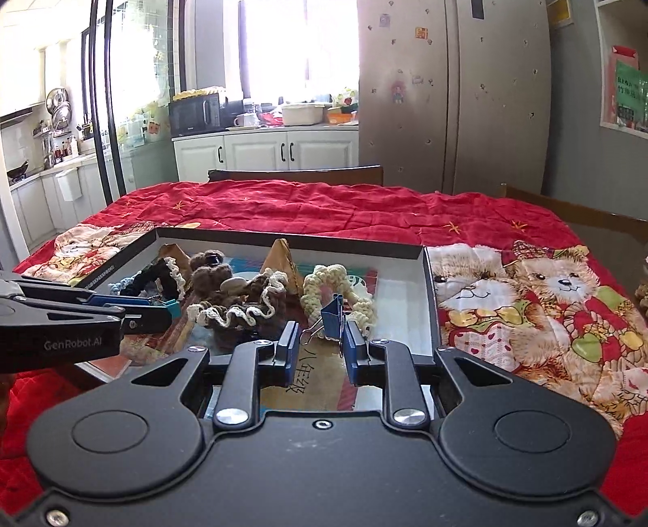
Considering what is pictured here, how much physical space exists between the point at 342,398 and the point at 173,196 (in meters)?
0.55

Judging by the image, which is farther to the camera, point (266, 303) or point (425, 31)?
point (425, 31)

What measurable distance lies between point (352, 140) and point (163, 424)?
173.3 cm

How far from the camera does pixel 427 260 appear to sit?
251 mm

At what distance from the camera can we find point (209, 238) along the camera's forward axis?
1.076ft

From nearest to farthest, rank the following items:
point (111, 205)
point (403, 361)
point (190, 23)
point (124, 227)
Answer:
1. point (403, 361)
2. point (124, 227)
3. point (111, 205)
4. point (190, 23)

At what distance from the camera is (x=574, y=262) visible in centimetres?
29.5

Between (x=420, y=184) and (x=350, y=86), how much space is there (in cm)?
99.1

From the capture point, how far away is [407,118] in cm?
118.6

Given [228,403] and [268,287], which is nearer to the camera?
[228,403]

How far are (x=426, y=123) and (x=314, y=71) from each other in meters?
1.15

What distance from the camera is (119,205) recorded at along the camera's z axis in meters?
0.56

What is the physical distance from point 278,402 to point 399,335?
0.342 feet

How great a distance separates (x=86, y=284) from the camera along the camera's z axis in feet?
0.78

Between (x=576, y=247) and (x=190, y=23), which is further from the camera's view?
(x=190, y=23)

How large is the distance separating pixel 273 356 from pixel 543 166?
1.52 m

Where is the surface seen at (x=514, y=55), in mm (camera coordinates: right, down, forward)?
(840, -877, 899)

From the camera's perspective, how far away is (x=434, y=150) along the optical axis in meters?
1.22

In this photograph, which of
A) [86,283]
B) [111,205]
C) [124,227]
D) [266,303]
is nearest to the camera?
[266,303]

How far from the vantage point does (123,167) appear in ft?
5.34

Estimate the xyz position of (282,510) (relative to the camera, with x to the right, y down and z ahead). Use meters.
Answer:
(-0.006, 0.038, 0.033)

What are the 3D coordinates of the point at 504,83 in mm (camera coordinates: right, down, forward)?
(792, -749, 981)

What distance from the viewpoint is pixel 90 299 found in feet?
0.50
